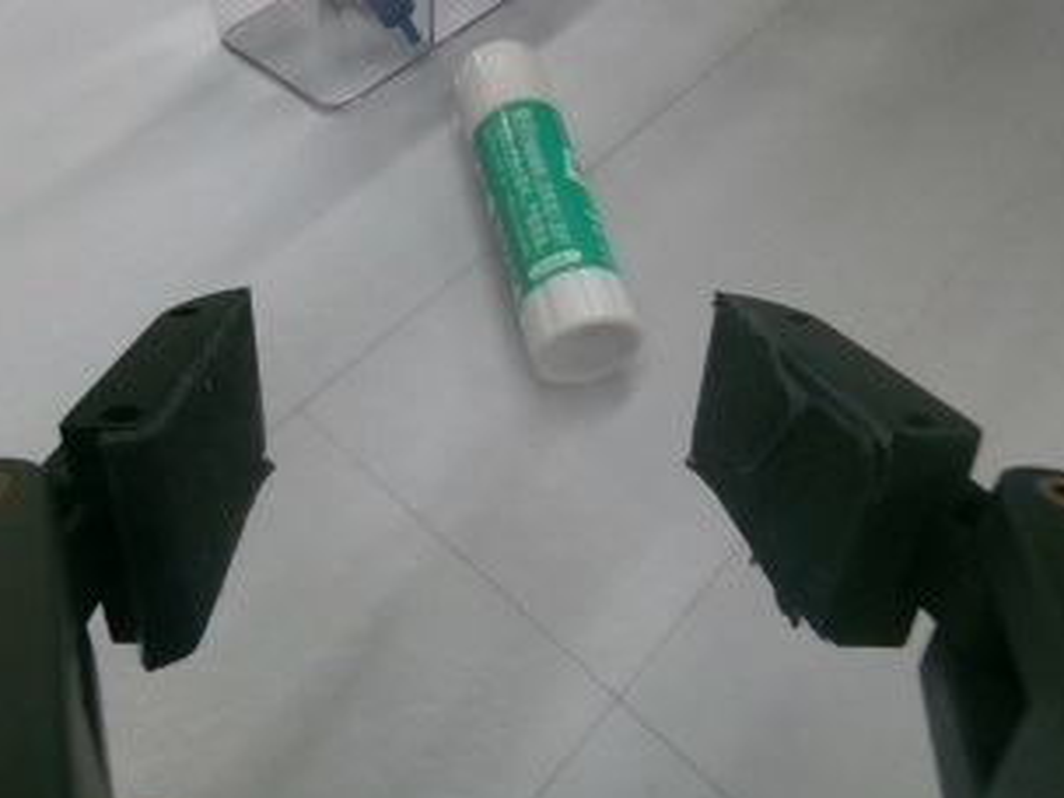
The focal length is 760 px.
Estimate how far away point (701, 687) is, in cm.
14.6
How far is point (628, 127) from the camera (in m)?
0.223
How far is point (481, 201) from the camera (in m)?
0.210
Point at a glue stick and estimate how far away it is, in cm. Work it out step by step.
Location: (575, 316)
Edge pixels: (498, 224), (589, 197)
Size in pixels = sqrt((589 - 498)**2 + (224 - 197)**2) = 95 px
Real size ~ 2.2 cm
Depth = focal length * real size / size in pixels = 760 * 2.2 / 95 = 17.6 cm
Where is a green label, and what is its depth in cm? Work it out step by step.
Location: (540, 201)
Edge pixels: (491, 210), (577, 182)
Size in pixels = sqrt((577 - 491)**2 + (210 - 182)**2) = 90 px
Real size ~ 2.1 cm
Depth = focal length * real size / size in pixels = 760 * 2.1 / 90 = 17.7 cm
